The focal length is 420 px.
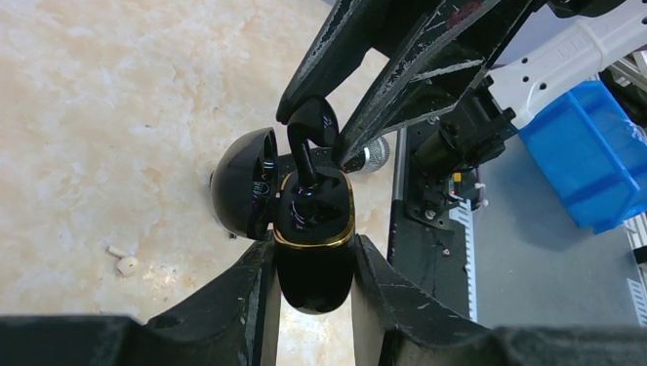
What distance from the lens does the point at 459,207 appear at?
1.979ft

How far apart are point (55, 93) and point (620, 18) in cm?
55.3

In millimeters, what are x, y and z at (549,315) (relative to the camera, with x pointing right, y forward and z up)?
(313, 583, -184)

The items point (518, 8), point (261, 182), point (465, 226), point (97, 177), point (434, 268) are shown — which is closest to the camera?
point (261, 182)

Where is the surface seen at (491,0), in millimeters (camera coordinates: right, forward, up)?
(53, 134, 57)

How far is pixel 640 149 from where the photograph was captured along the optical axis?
73.8 centimetres

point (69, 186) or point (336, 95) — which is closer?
point (69, 186)

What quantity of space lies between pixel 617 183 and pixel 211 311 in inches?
29.33

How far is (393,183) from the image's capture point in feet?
1.876

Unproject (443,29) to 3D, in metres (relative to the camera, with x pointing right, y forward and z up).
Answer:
(0.038, 0.133, 0.048)

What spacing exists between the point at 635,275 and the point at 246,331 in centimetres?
87.7

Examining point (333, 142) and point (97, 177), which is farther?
point (97, 177)

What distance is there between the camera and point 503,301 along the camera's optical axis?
1.822 ft

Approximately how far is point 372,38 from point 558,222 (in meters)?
0.657

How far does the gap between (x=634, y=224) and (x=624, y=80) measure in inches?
25.58

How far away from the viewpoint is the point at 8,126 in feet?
1.214

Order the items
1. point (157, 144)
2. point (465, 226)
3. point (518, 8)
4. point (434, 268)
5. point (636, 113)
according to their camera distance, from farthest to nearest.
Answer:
1. point (636, 113)
2. point (465, 226)
3. point (434, 268)
4. point (157, 144)
5. point (518, 8)

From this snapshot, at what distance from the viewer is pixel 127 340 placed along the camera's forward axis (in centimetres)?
3.7

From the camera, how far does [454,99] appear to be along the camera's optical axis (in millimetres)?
187

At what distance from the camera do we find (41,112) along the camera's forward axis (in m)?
0.390

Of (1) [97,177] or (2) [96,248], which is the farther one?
(1) [97,177]

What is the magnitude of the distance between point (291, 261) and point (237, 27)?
1.711 ft

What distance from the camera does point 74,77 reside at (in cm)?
42.3
